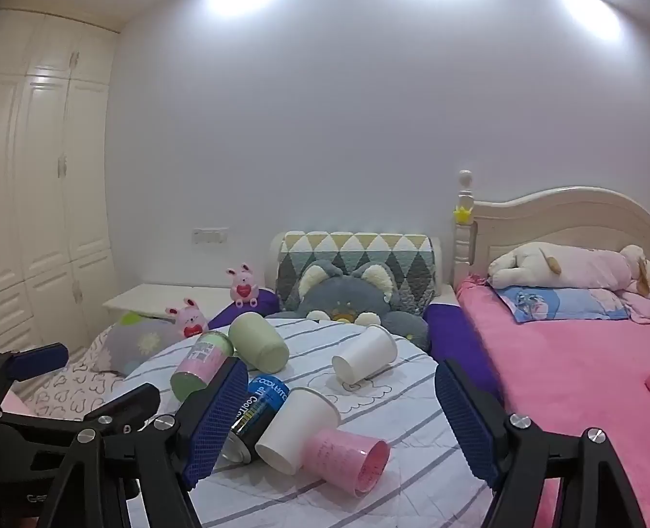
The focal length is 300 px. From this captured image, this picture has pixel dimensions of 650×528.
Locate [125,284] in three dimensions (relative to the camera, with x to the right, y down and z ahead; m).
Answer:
(-1.438, 0.120, 1.806)

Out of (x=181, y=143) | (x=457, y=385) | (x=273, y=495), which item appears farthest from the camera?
(x=181, y=143)

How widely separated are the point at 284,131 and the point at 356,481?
1.392 meters

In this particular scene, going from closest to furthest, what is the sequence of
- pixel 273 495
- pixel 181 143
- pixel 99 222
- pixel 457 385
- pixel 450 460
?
1. pixel 457 385
2. pixel 273 495
3. pixel 450 460
4. pixel 181 143
5. pixel 99 222

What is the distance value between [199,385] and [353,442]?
22.9cm

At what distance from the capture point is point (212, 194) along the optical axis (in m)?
1.478

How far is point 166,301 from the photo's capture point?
57.17 inches

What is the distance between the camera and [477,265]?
4.095ft

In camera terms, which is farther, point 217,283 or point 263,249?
point 217,283

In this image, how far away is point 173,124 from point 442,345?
5.652ft

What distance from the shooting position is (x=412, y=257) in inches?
46.58

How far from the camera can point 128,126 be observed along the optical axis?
149.8 cm

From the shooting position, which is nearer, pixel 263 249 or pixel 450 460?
pixel 450 460

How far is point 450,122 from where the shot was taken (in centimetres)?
114.1

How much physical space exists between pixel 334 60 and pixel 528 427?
1504mm

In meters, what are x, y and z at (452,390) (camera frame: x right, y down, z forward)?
(0.046, 0.046, 0.094)

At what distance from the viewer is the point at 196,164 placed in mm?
1455

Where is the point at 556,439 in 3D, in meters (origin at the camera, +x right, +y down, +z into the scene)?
(0.069, 0.052, 0.058)

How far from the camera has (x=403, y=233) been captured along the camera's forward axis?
1.318 m

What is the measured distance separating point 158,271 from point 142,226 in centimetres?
31.3

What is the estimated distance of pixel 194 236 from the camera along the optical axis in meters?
1.570

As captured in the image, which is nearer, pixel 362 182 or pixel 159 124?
pixel 362 182

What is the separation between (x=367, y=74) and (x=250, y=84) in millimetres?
578
